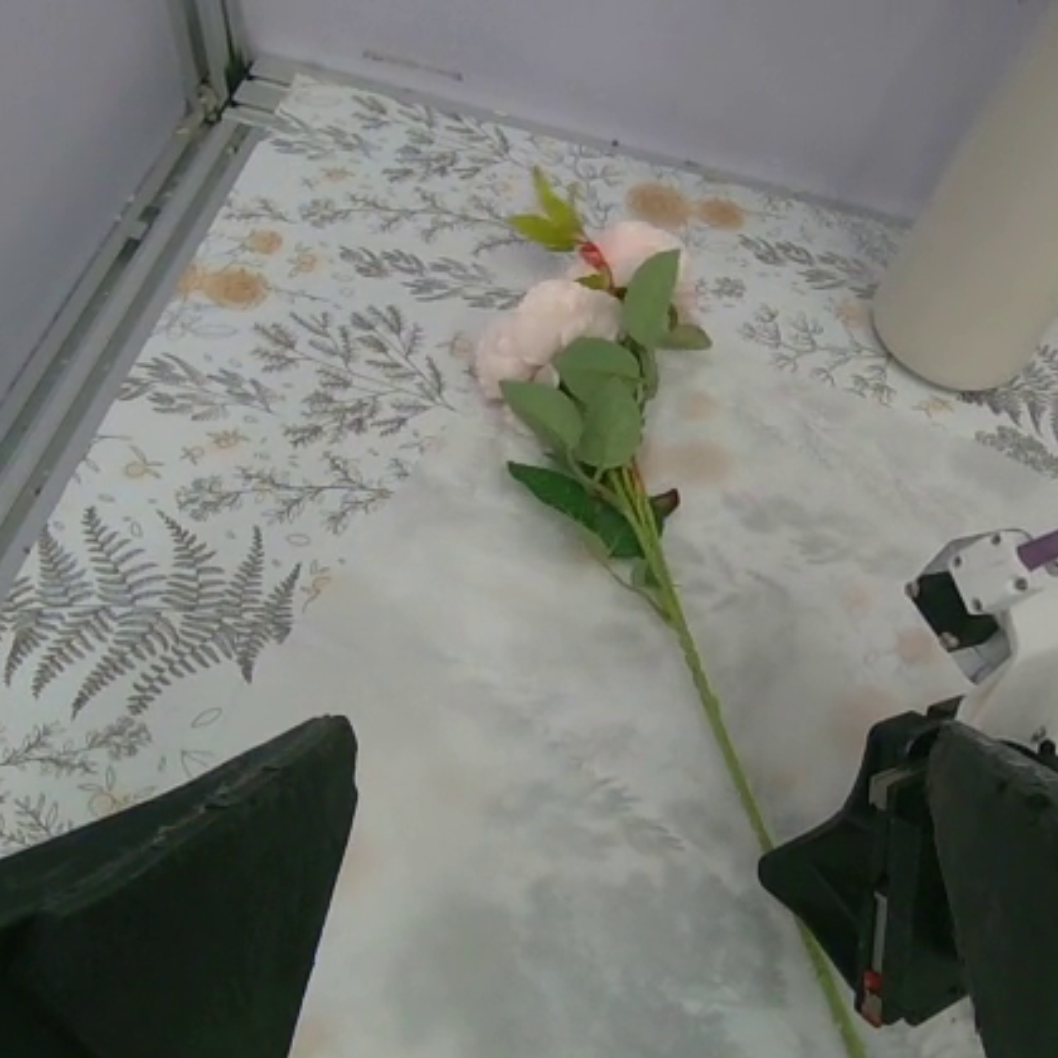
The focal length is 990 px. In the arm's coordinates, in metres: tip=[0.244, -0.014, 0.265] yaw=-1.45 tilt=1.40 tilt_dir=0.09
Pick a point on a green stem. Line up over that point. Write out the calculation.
Green stem: at (625, 479)
Spot straight below the gripper: (516, 1009)
Offset right in the image: about 0.031 m
Offset up in the image: about 0.232 m
Image right, in the arm's axes = (cos(yaw), sin(yaw)) = (cos(-1.45), sin(-1.45)) = (0.121, -0.993)
Image up, in the arm's axes = (-sin(yaw), cos(yaw)) = (0.993, 0.121)
Move = offset right * image right + offset up * image up = 0.031 * (0.121, -0.993) + 0.232 * (0.993, 0.121) = (0.234, -0.003) m
Target = tip + move = (0.244, -0.014) + (0.234, -0.003) = (0.478, -0.017) m
Distance to move = sqrt(0.234^2 + (-0.003)^2) = 0.234 m
Lined up already (within 0.02 m)? 0.234 >= 0.02, so no
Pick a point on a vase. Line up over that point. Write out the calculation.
Vase: at (1051, 164)
Spot straight below the gripper: (516, 1009)
Offset right in the image: about 0.209 m
Offset up in the image: about 0.354 m
Image right, in the arm's axes = (cos(yaw), sin(yaw)) = (cos(-1.45), sin(-1.45)) = (0.121, -0.993)
Image up, in the arm's axes = (-sin(yaw), cos(yaw)) = (0.993, 0.121)
Move = offset right * image right + offset up * image up = 0.209 * (0.121, -0.993) + 0.354 * (0.993, 0.121) = (0.377, -0.165) m
Target = tip + move = (0.244, -0.014) + (0.377, -0.165) = (0.621, -0.179) m
Distance to move = sqrt(0.377^2 + (-0.165)^2) = 0.412 m
Lined up already (within 0.02 m)? 0.412 >= 0.02, so no
